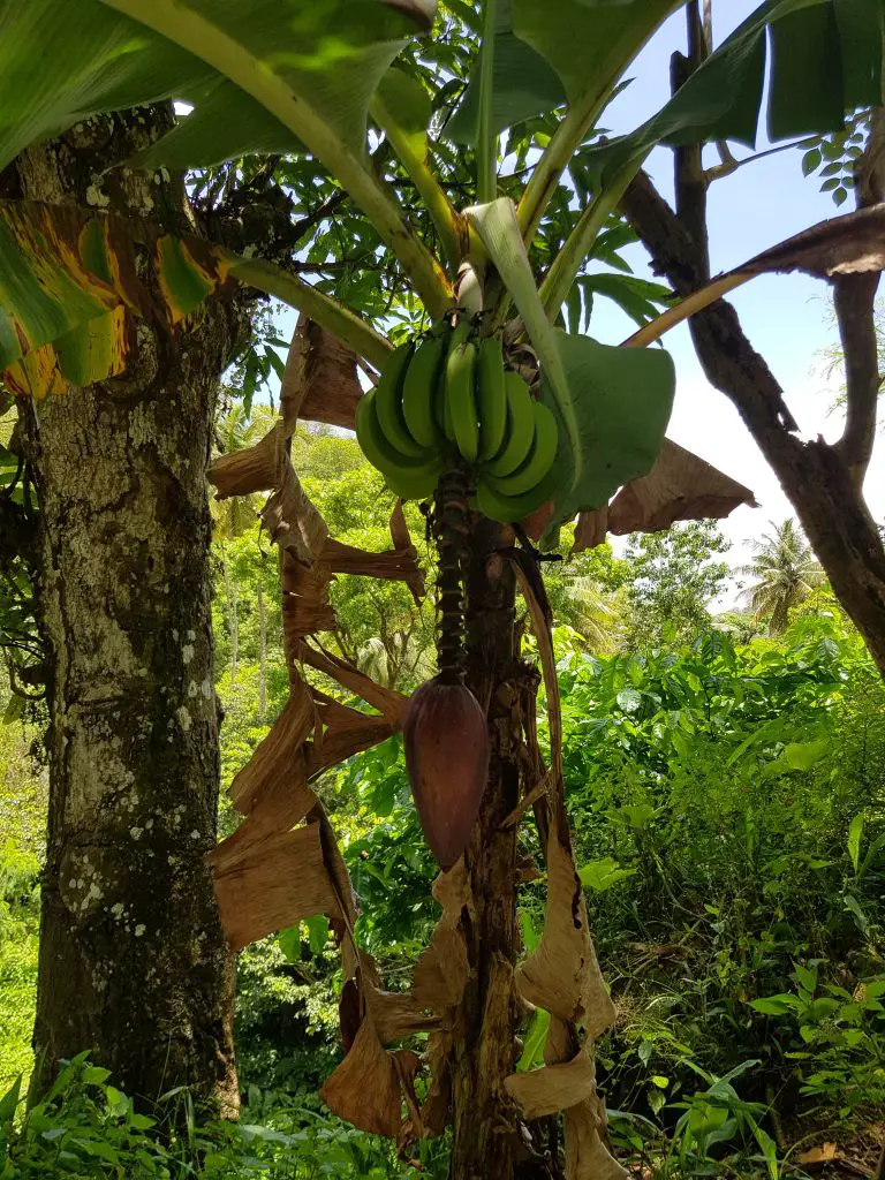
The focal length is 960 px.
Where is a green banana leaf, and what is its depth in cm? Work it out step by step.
Pixel: (583, 384)
Opposite edges: (493, 202), (630, 478)
Span in the image = sqrt((630 - 493)**2 + (478 - 202)**2) = 308 px
Actual span ~ 53.0 cm
Distance from the camera = focal length * actual span / span in the image = 960 * 53.0 / 308 = 165.2 cm
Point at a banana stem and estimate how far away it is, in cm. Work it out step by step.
Pixel: (452, 573)
Opposite edges: (449, 683), (454, 469)
Span in the image = sqrt((454 - 449)**2 + (683 - 469)**2) = 214 px
Actual span ~ 38.4 cm
Distance from the camera = focal length * actual span / span in the image = 960 * 38.4 / 214 = 172.3 cm
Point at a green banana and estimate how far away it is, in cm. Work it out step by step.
Pixel: (491, 396)
Opposite edges: (490, 458), (491, 337)
Span in the image = sqrt((491 - 490)**2 + (458 - 337)**2) = 121 px
Actual span ~ 21.4 cm
Distance from the camera = focal length * actual span / span in the image = 960 * 21.4 / 121 = 169.8 cm
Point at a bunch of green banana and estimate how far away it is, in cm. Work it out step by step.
Pixel: (460, 424)
Opposite edges: (383, 372), (554, 483)
Span in the image = sqrt((554 - 383)**2 + (483 - 372)**2) = 204 px
Actual span ~ 37.5 cm
Distance from the camera = focal length * actual span / span in the image = 960 * 37.5 / 204 = 176.5 cm
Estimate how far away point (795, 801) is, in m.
3.615
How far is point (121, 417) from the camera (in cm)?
324.1
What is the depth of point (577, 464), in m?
1.627
